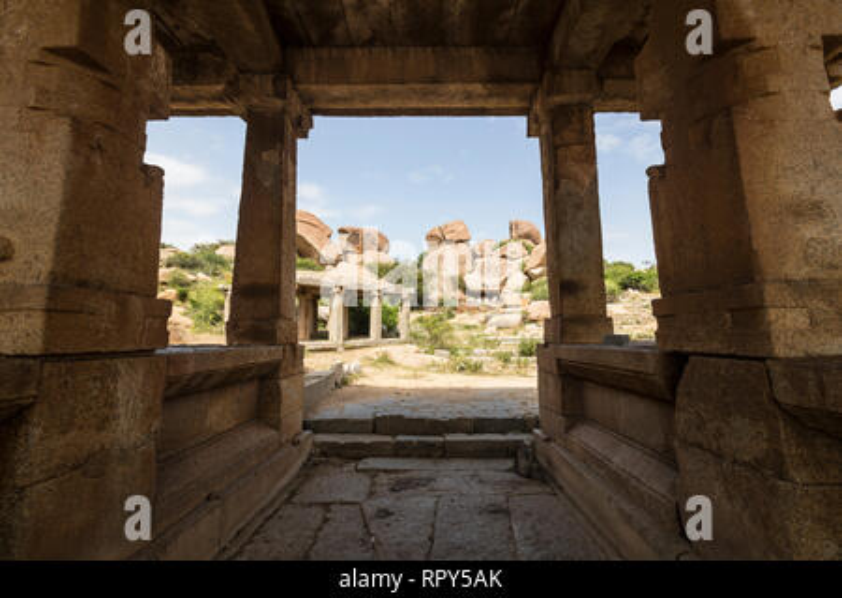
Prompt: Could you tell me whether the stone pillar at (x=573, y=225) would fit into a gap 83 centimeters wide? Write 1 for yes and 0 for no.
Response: 1

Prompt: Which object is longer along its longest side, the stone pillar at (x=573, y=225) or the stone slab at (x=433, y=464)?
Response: stone pillar

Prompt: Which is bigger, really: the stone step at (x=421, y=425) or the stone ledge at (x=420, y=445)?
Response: stone step

